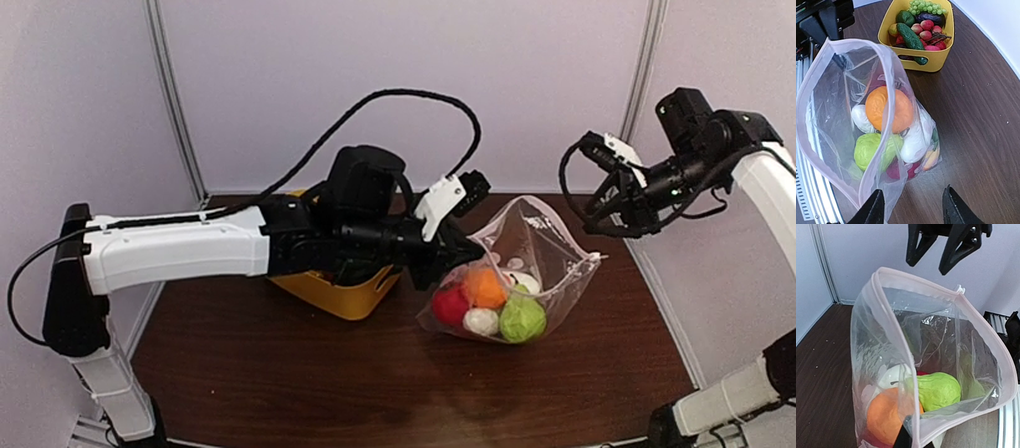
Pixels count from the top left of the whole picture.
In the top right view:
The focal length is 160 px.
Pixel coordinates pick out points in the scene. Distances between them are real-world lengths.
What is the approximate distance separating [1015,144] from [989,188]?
15.2cm

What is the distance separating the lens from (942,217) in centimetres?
32.8

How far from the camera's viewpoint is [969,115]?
0.430 m

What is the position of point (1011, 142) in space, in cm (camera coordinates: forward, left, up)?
(39.5, -30.6, -9.1)

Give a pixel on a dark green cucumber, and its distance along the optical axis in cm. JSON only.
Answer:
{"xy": [911, 37], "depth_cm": 40.9}

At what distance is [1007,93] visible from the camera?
45.7 centimetres

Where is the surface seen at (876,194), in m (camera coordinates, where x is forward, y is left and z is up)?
(0.086, 0.019, -0.050)

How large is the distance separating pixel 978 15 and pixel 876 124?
2.204ft

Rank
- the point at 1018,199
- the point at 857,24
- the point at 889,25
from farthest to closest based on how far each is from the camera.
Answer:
the point at 857,24
the point at 889,25
the point at 1018,199

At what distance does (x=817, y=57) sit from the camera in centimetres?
14.4

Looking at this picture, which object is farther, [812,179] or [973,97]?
[973,97]

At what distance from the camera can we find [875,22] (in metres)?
0.588

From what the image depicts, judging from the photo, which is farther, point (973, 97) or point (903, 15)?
point (903, 15)

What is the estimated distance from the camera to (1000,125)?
16.39 inches

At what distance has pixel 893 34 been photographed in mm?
460

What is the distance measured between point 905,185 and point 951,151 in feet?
0.477

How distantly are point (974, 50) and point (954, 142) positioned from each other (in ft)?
1.158

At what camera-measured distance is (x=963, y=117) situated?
0.428 m
